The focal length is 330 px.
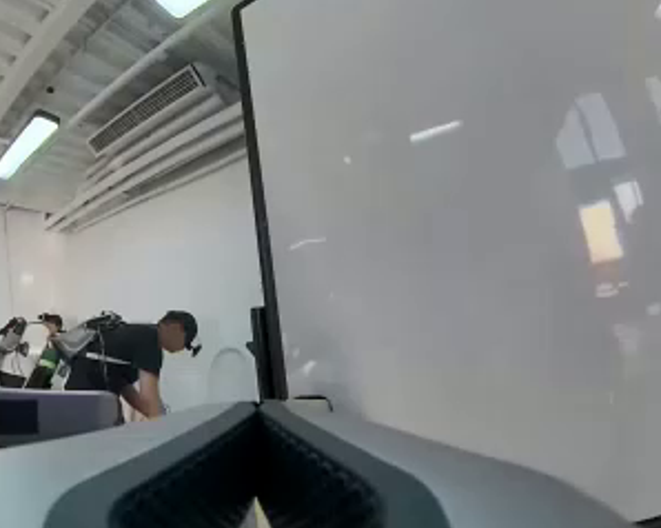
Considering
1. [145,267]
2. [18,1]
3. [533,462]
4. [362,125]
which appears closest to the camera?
[533,462]

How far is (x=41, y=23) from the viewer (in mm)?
1171

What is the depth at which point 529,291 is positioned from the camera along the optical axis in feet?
1.136

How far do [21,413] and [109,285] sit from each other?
3.667 metres

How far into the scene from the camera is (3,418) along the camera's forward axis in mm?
117

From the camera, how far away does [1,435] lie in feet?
0.376

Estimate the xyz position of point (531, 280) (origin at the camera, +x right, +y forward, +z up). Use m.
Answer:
(0.215, 0.346, -0.019)

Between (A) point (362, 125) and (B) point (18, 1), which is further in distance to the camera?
(B) point (18, 1)

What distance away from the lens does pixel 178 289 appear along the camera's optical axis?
2.791 metres

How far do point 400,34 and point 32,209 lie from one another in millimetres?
4315

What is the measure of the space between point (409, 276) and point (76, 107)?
2788mm

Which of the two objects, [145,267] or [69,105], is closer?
[69,105]

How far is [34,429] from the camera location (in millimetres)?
128

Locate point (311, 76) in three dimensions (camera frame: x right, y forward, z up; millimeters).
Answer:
(-20, 456, 278)

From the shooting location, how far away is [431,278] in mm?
385

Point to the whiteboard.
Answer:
(588, 189)

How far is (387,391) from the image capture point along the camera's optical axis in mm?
394

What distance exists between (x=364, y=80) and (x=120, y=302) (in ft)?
11.316
